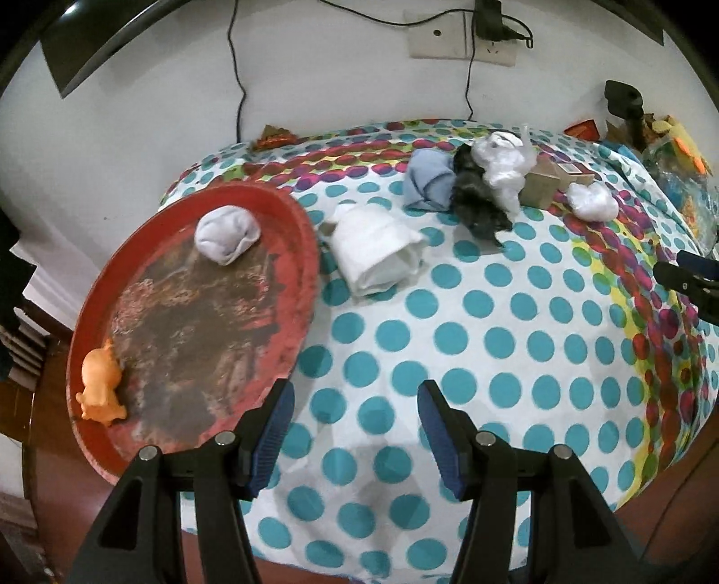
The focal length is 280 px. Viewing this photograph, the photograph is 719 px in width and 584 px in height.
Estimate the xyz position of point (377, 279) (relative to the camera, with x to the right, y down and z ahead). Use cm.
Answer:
(1.6, -2.2, 18.9)

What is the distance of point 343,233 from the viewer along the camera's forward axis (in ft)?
0.612

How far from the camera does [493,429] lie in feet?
0.479

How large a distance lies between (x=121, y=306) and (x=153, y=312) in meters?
0.079

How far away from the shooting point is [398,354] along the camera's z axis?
182mm

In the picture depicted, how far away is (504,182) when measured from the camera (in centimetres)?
19.6

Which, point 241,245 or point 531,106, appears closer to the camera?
point 241,245

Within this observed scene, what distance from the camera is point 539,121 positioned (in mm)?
315

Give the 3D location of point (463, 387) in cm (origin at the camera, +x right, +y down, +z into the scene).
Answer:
(7.0, 5.0, 16.3)

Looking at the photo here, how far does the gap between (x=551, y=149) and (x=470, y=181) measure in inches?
10.31

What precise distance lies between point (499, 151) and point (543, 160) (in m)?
0.068

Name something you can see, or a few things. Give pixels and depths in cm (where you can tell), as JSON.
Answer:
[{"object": "balled white sock", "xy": [226, 234], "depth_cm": 22.6}, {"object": "round red tray", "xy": [296, 309]}, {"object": "orange toy", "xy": [101, 386]}, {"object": "blue cloth", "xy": [427, 179], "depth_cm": 22.4}, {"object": "black plastic bag", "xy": [476, 197], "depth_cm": 20.5}, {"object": "rolled white cloth", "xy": [377, 256], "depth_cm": 17.2}]

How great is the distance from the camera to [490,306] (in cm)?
18.9

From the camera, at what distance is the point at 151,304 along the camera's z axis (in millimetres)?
247

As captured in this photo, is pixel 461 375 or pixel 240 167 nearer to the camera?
pixel 461 375

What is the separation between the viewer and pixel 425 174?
0.735 ft

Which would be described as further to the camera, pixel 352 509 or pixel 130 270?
pixel 130 270

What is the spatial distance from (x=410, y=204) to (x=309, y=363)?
0.171 meters
